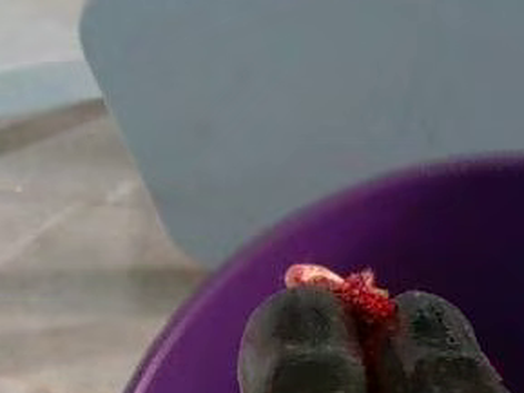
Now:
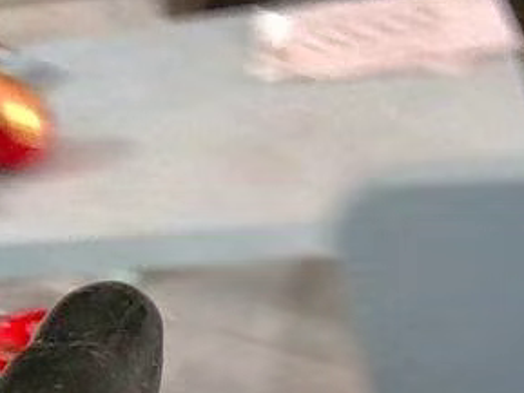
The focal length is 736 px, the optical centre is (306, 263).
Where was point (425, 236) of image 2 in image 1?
[168, 29]
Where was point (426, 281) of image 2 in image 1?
[182, 82]
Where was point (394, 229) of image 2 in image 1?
[134, 25]
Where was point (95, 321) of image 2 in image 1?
on the gripper
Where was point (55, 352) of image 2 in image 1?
on the gripper
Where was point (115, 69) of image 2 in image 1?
out of view
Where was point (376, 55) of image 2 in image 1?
out of view
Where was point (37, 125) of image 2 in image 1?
out of view
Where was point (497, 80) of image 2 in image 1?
out of view
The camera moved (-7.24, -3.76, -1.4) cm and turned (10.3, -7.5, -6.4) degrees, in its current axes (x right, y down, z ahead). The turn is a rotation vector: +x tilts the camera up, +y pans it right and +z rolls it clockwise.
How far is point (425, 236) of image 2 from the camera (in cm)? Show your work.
Same point in image 1: (168, 29)
Lens distortion: small
With the camera's turn undone = (168, 29) rotated by (-10.3, 7.5, 6.4) degrees = (288, 162)
Shift in x = 288 − 425 = -137 px
Pixels from centre = 288 − 306 = -18 px
Depth = (focal length × move right − pixels from centre × move ahead) ÷ shift = (736 × (-7.24) − (-18) × (-1.4)) ÷ (-137) = (-5328.64 − 25.2) ÷ (-137) = -5353.84 ÷ (-137) = 39.1 cm
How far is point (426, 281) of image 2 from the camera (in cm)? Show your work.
Same point in image 1: (182, 82)
Lens distortion: small
With the camera's turn undone = (182, 82) rotated by (-10.3, 7.5, 6.4) degrees = (294, 212)
Shift in x = 294 − 426 = -132 px
Pixels from centre = 294 − 306 = -12 px
Depth = (focal length × move right − pixels from centre × move ahead) ÷ shift = (736 × (-7.24) − (-12) × (-1.4)) ÷ (-132) = (-5328.64 − 16.8) ÷ (-132) = -5345.44 ÷ (-132) = 40.5 cm
